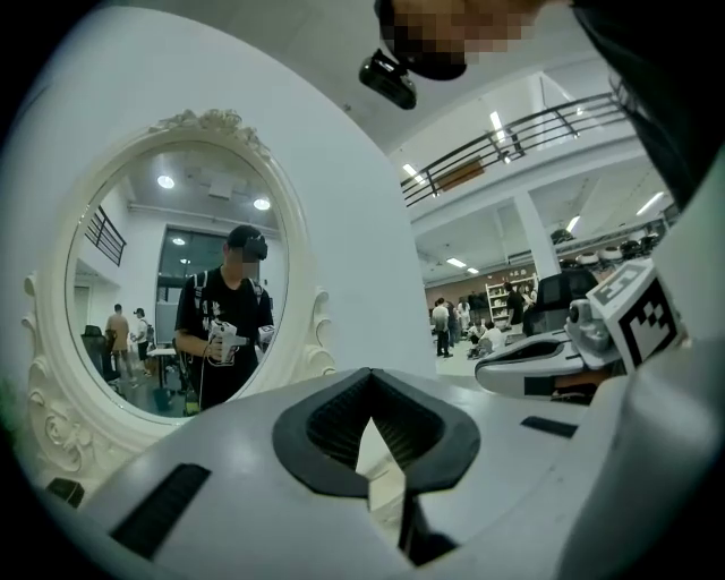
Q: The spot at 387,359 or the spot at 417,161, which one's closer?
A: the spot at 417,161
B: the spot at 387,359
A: B
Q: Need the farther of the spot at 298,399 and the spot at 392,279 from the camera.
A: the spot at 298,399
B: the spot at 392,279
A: B
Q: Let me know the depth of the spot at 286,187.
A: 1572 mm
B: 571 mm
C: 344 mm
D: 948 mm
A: C
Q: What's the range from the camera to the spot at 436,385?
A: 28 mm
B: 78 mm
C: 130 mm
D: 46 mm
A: B
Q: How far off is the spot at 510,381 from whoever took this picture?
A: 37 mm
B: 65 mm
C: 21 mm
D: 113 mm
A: D
